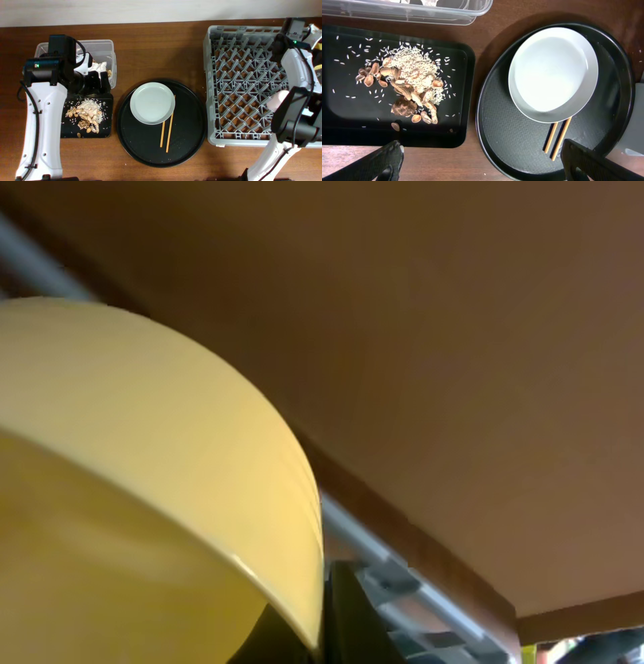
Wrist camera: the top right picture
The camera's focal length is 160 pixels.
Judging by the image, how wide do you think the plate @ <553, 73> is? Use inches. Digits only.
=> 7.4
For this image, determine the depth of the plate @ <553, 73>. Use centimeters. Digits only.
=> 34.0
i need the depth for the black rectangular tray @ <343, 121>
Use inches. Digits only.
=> 11.6
